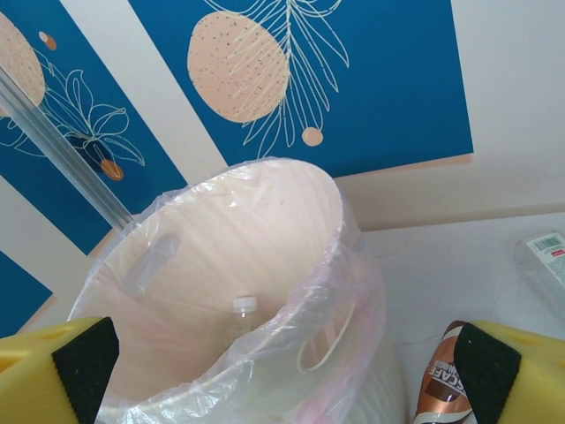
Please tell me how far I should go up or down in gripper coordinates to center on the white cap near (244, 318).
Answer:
In the gripper frame, the vertical correction needed to align with the white cap near (244, 318) is 25.7 cm down.
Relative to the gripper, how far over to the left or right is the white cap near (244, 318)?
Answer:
5.2 cm to the left, approximately.
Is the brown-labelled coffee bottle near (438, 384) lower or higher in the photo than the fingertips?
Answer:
The brown-labelled coffee bottle near (438, 384) is lower in the photo.
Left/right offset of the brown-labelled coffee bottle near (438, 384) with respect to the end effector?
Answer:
It comes to 16.2 cm to the right.
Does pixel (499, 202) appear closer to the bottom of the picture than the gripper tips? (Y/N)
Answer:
N.
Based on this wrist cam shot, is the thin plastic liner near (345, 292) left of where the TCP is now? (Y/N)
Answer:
N
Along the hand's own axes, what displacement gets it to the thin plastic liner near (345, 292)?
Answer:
You'd move 3.9 cm to the right, 7.4 cm down and 10.7 cm forward.
